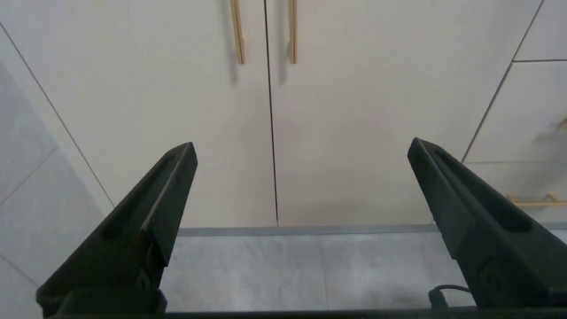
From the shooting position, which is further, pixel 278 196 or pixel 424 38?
pixel 278 196

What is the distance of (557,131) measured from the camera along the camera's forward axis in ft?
1.753

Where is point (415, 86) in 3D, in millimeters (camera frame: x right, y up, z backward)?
(219, 124, -471)

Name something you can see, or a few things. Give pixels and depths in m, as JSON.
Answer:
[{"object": "cabinet doors", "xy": [354, 106], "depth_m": 0.493}]

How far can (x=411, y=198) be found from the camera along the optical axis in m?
0.651

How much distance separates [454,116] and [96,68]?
1.972 feet

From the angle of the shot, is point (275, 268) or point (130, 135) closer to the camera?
point (130, 135)

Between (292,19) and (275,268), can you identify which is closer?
(292,19)

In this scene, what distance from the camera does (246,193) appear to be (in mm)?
628

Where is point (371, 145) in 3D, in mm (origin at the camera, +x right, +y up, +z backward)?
(171, 31, -548)

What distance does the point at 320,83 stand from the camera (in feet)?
1.527

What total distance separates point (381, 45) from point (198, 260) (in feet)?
2.118

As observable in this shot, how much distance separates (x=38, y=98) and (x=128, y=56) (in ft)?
0.615

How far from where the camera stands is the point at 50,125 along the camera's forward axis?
0.512m

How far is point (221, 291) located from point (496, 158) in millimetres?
672

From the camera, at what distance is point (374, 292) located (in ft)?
2.268

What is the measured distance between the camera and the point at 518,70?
0.456m

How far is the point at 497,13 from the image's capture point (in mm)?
401
